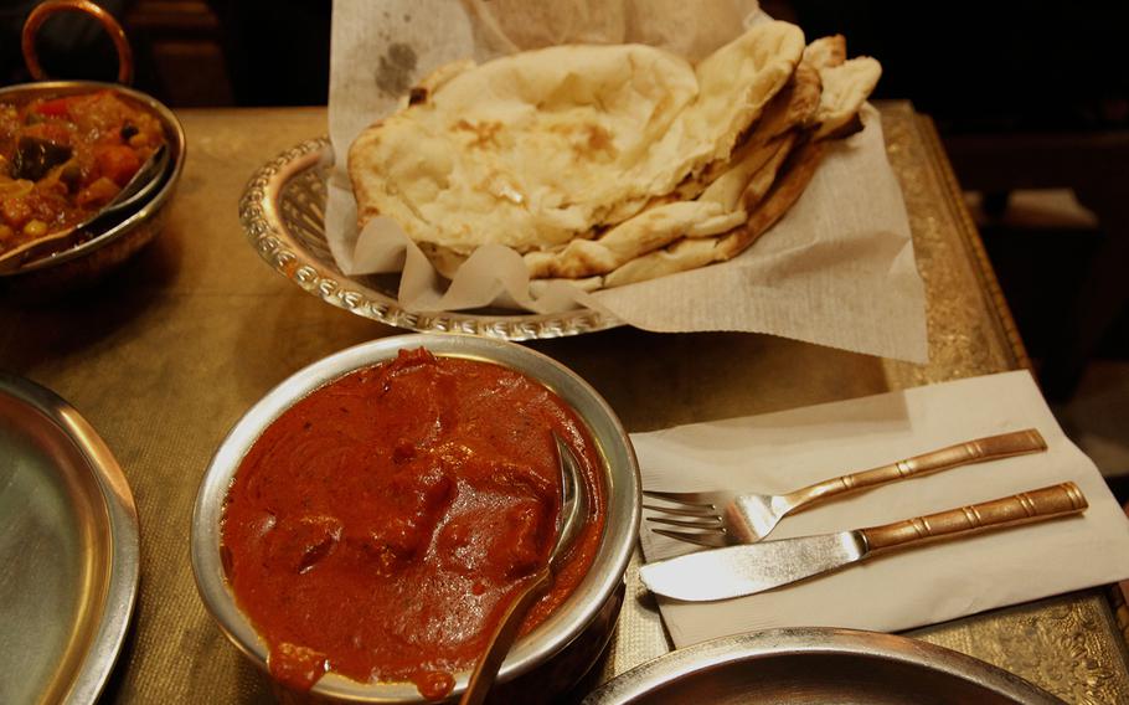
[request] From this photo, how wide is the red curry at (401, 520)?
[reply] Around 14.4 cm across.
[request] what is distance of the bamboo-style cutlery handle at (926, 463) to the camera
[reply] It's 53.0 cm away.
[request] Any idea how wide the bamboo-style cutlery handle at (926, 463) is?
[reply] It measures about 0.9 cm.
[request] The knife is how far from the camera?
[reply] The camera is 49.3 cm from the knife.
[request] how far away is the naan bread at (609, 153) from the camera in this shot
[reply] Close to 66.1 cm.
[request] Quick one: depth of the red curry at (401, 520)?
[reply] 42.4 cm from the camera.
